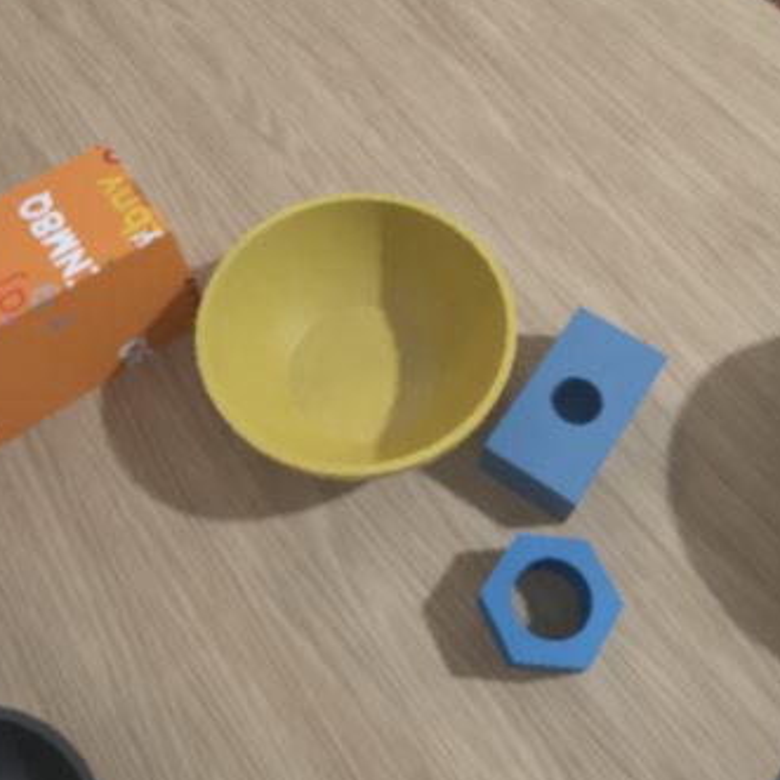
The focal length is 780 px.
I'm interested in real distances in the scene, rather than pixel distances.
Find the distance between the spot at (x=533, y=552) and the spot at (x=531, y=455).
3cm

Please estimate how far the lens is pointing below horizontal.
66°

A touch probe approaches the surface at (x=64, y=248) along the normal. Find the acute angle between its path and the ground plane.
90°

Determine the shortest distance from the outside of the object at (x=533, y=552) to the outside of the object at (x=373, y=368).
3cm

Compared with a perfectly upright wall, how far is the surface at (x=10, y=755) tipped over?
43°

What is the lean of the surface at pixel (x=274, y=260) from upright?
20°

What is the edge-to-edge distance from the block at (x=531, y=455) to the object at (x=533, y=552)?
1cm

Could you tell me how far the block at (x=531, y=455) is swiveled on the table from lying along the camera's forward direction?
39°

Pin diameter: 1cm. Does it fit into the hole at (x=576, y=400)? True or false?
true

